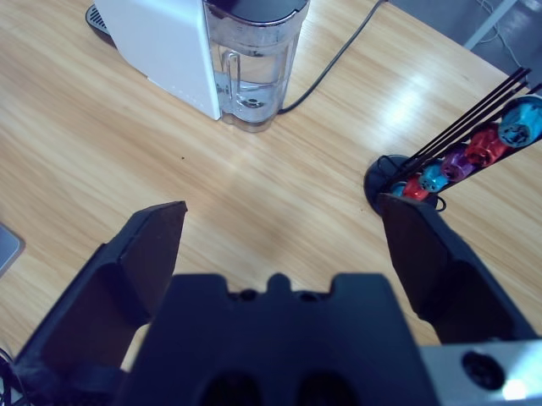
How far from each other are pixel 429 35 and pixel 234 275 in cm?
56.8

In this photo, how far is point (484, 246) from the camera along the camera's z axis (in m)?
0.368

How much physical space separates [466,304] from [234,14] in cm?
25.9

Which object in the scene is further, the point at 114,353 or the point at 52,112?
the point at 52,112

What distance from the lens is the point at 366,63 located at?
43.5 cm

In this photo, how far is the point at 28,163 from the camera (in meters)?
0.319

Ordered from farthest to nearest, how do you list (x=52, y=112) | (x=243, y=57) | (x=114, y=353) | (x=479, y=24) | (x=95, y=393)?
1. (x=479, y=24)
2. (x=52, y=112)
3. (x=243, y=57)
4. (x=114, y=353)
5. (x=95, y=393)

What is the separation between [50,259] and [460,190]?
0.568 metres

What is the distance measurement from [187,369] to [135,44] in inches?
15.71

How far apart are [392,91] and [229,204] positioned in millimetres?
336

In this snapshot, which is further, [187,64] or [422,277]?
[187,64]

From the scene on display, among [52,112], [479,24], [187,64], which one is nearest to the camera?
[187,64]

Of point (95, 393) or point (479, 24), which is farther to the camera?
point (479, 24)

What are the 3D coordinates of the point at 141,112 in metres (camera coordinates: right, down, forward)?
(-0.195, -0.148, 0.359)

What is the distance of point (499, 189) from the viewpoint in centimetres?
39.7

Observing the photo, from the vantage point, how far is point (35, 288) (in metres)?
0.283

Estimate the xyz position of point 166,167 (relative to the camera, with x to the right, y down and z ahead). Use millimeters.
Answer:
(-151, -65, 341)

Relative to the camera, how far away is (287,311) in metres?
0.049

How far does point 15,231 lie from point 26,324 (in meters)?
0.112

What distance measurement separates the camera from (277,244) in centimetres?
33.2

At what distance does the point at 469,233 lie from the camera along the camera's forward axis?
371mm

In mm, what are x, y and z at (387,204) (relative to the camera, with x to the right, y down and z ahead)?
(48, -5, 110)

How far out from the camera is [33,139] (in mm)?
328
